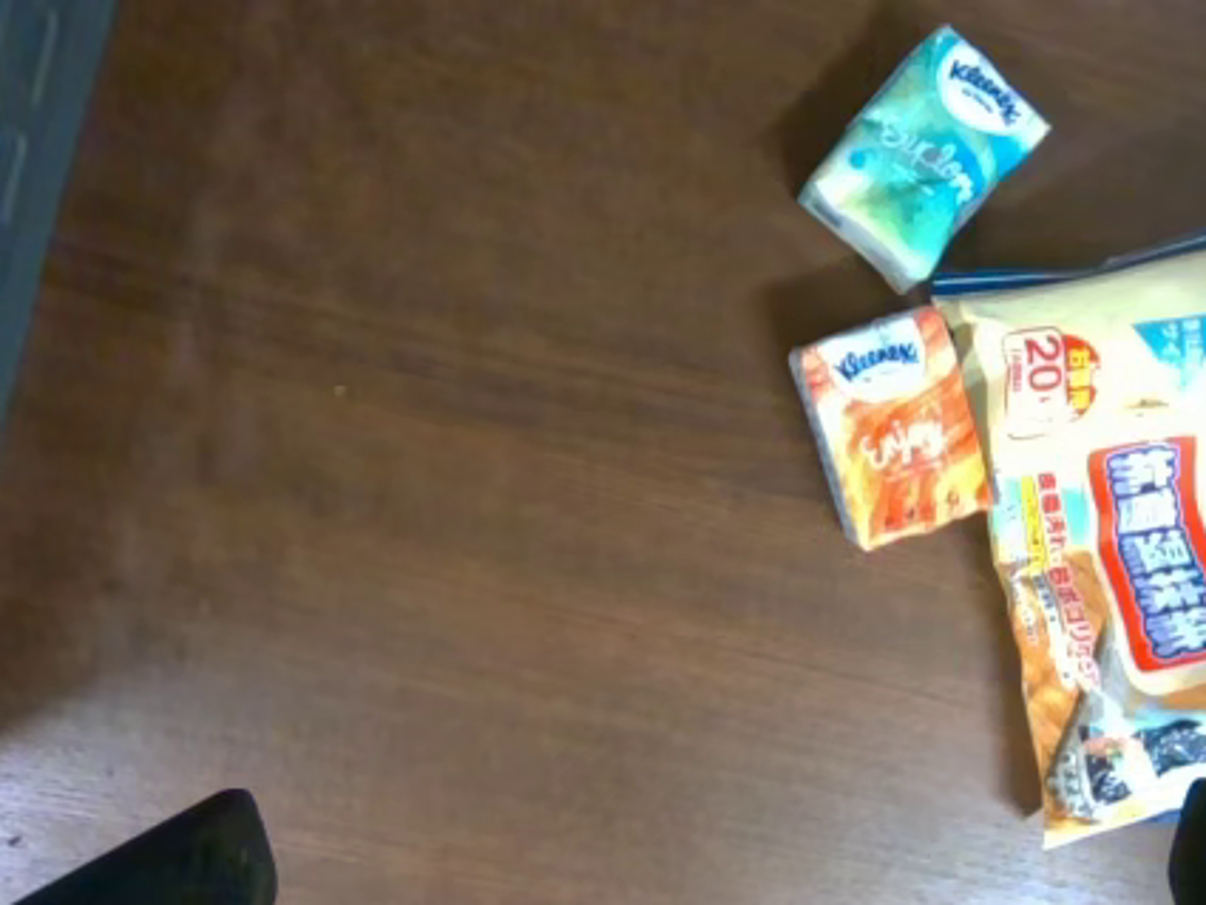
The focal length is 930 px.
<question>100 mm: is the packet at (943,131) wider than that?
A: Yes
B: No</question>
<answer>B</answer>
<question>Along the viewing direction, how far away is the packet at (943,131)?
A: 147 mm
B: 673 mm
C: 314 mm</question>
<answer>C</answer>
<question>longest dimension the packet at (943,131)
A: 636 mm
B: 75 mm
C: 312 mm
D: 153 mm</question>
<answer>B</answer>
